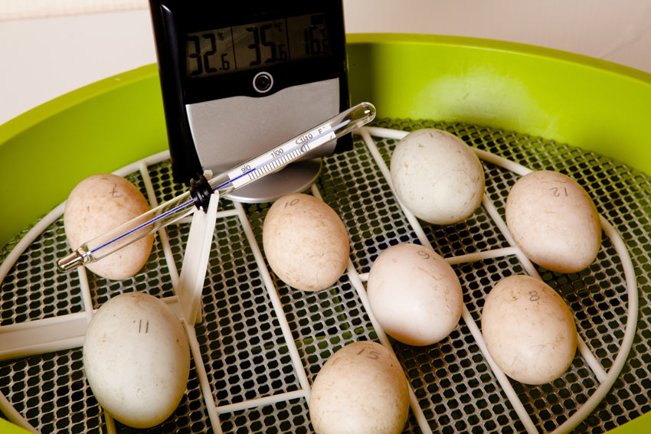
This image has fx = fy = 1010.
what depth is the cream colored egg at column 137, row 359 at
450 mm
what depth is the digital display screen at column 256, row 44 at
521 mm
what depth is the silver metal panel at column 260, row 122 at
542 mm
